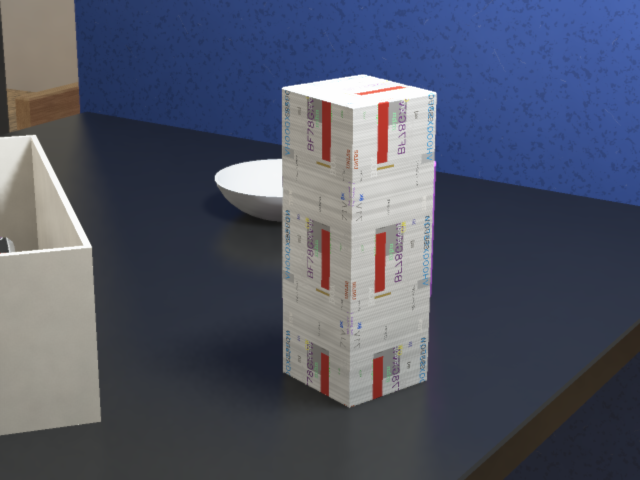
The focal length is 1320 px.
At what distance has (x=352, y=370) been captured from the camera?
0.869 m

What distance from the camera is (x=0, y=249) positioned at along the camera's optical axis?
3.209 ft

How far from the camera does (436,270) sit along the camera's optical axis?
1.133 meters

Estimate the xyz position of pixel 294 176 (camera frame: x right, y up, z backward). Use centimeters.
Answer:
(-1.7, 4.2, -87.3)

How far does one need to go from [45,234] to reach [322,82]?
0.960ft

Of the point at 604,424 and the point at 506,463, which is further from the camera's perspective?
the point at 604,424

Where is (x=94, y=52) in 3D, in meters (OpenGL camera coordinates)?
(-0.285, 0.237, -1.664)

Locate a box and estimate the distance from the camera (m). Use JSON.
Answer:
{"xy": [357, 235], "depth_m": 0.841}

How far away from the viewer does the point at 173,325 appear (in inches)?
39.87

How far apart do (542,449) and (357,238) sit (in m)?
0.693

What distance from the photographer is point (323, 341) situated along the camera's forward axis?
34.81 inches

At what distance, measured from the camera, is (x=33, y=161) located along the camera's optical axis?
42.63 inches

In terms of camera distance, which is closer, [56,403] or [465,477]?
[465,477]

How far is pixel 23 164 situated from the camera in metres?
1.088

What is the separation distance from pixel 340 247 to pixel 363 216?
2.6 cm

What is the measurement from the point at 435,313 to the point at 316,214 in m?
0.213

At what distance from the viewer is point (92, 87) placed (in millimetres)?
1682
